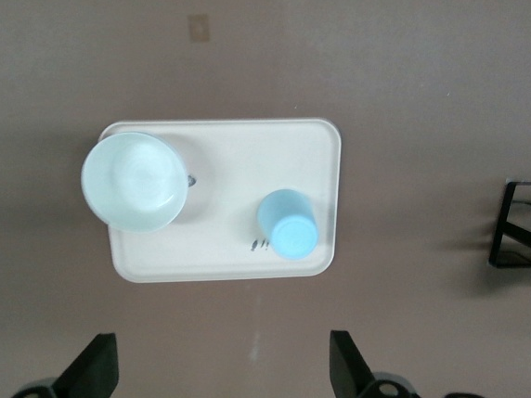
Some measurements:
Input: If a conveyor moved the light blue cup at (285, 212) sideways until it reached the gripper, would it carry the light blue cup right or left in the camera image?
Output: Left
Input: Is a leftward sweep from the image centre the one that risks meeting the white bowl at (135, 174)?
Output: Yes
